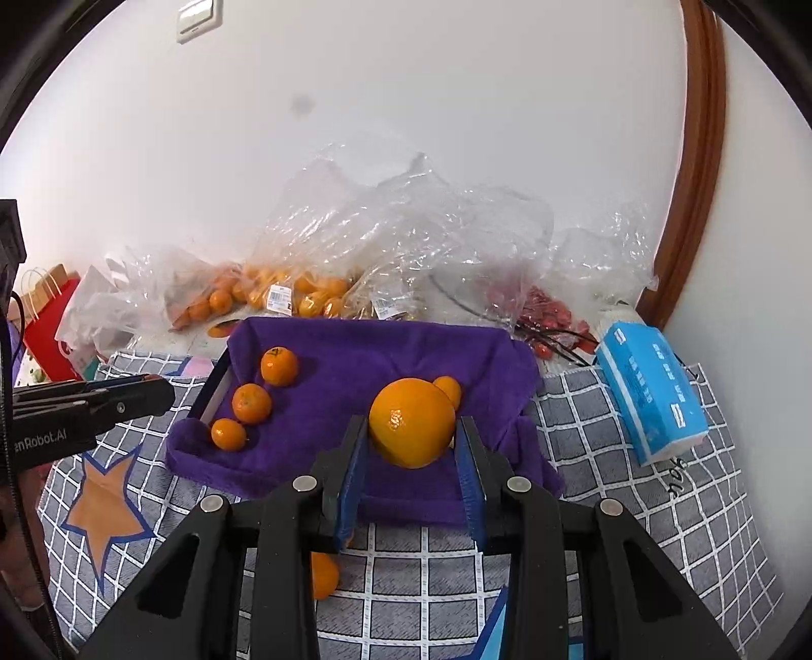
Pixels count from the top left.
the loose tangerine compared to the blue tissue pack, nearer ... the loose tangerine
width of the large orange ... 0.031 metres
